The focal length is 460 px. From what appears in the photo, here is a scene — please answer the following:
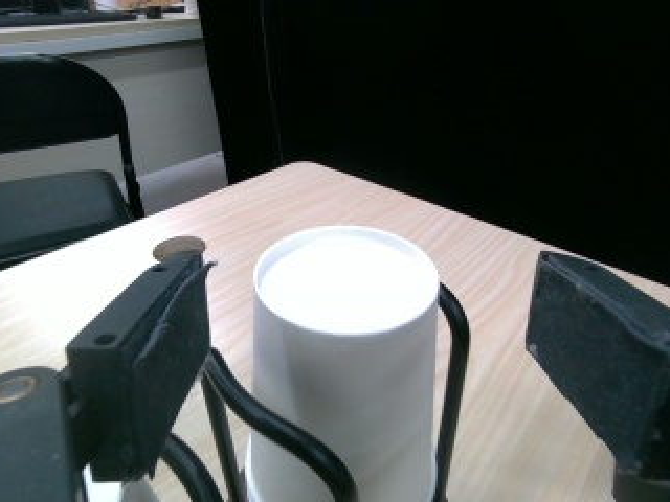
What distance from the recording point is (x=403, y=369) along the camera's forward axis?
0.136m

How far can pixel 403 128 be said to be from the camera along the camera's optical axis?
1.220 metres

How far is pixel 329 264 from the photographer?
0.160 meters

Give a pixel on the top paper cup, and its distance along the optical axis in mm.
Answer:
(348,346), 128 mm

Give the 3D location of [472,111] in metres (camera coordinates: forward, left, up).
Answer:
(1.076, -0.323, 0.328)

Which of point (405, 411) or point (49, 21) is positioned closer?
point (405, 411)

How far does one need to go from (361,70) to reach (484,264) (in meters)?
0.963

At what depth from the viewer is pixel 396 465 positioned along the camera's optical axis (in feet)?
0.484

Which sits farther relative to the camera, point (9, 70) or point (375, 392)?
point (9, 70)

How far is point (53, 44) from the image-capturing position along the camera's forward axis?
124.9 centimetres

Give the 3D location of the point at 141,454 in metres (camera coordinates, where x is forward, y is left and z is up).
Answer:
(0.067, 0.029, -0.031)

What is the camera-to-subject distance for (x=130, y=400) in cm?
6.4

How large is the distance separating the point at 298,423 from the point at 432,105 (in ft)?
3.640

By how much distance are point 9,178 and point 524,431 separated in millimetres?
1514

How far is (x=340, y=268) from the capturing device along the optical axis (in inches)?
6.21

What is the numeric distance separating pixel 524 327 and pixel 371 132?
3.361 feet

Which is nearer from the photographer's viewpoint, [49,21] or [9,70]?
[9,70]

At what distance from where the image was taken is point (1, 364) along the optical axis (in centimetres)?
30.7
